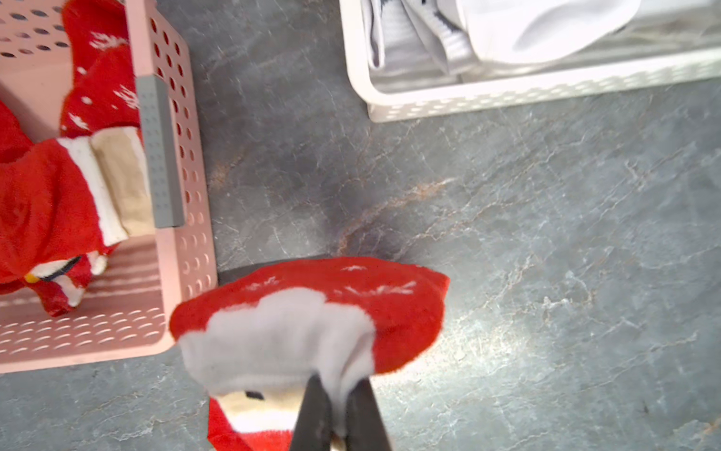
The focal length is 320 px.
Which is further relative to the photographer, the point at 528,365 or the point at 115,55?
the point at 528,365

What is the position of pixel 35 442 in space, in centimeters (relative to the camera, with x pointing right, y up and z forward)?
(-28.8, -17.9, 26.2)

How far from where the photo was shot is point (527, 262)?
0.864 feet

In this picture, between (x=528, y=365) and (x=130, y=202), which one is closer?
(x=130, y=202)

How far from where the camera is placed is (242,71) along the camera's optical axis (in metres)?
0.246

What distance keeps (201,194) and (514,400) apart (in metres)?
0.287

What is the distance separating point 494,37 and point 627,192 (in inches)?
6.44

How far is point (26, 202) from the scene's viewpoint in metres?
0.208

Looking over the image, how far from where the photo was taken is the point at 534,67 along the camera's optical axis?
0.192 m

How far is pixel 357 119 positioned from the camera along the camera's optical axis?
251mm

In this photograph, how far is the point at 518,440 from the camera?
0.898 feet

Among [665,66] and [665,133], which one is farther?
[665,133]

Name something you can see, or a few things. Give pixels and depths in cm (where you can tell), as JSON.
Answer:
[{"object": "red snowflake sock", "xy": [393, 312]}, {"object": "pink basket", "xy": [173, 54], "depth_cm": 21.2}]

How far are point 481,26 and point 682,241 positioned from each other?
22.2 cm

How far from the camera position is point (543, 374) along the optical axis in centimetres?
27.0

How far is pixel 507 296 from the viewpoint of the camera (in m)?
0.265

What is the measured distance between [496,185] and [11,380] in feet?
1.444

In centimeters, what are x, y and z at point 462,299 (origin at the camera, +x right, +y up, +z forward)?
(7.8, -5.4, 26.4)
